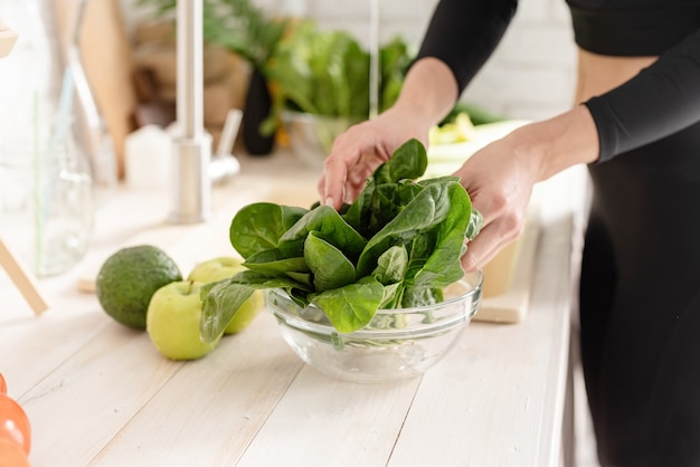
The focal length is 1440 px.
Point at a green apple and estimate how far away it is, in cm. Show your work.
Position in the image: (177, 321)
Edge pixels: (170, 283), (185, 359)
Span in the image = √((185 − 170)² + (359 − 283)²) = 77 px
Physical span ≈ 7.4 cm
Distance = focal length × physical span / span in the image = 1440 × 7.4 / 77 = 138.4 cm
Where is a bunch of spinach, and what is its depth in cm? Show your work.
Position in the image: (352, 247)
Edge pixels: (202, 292), (475, 211)
Span in the image = √((475 − 202)² + (292 − 211)²) = 285 px
Physical span ≈ 25.0 cm
Distance = focal length × physical span / span in the image = 1440 × 25.0 / 285 = 126.3 cm
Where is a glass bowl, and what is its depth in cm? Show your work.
Position in the image: (381, 336)
Edge pixels: (287, 343), (466, 325)
Span in the image = √((466 − 287)² + (343 − 325)²) = 180 px
Physical span ≈ 16.5 cm
Distance = focal length × physical span / span in the image = 1440 × 16.5 / 180 = 132.0 cm
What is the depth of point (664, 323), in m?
1.61
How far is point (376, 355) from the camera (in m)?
1.33
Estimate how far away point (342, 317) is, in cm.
121.6
